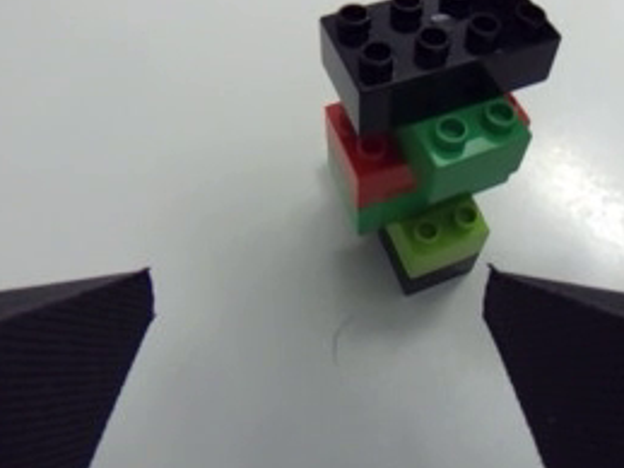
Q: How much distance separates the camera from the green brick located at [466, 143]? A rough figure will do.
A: 142 millimeters
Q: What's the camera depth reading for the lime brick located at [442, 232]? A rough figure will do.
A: 195 millimeters
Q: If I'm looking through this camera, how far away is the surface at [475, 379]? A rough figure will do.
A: 209 millimeters
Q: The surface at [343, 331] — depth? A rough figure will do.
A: 222 millimeters
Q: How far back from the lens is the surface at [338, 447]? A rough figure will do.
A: 201 millimeters
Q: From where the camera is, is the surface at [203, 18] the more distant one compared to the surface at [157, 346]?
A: yes
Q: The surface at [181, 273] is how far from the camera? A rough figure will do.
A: 238 millimeters
